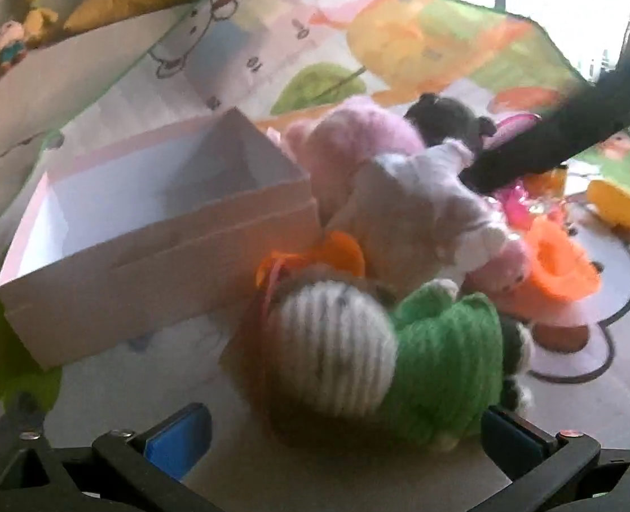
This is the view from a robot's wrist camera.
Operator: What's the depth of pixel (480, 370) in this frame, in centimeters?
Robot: 14.4 centimeters
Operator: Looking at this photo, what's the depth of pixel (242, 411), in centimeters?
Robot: 18.3 centimeters
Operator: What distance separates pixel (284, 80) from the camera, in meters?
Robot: 0.669 meters
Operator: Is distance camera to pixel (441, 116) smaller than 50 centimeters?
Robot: yep
